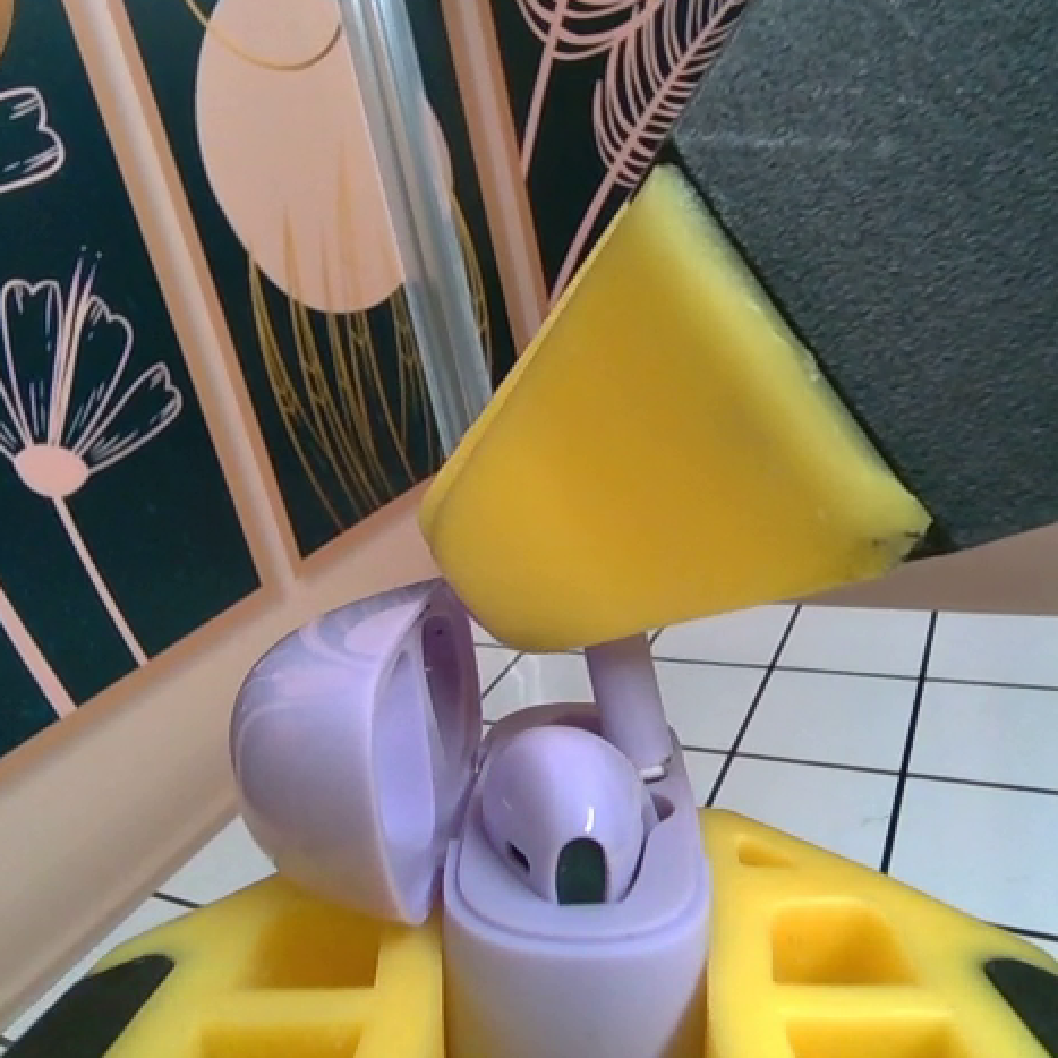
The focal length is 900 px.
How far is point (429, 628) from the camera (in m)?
0.08
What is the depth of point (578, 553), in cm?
7.7
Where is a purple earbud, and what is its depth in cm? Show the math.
Position in the image: (565, 800)
Opposite edges: (567, 726), (567, 902)
Size in the image = 902 - 726 = 176 px
Physical size ≈ 1.3 cm
Distance from the camera = focal length * physical size / size in the image = 900 * 1.3 / 176 = 6.6 cm
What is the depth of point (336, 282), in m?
0.72
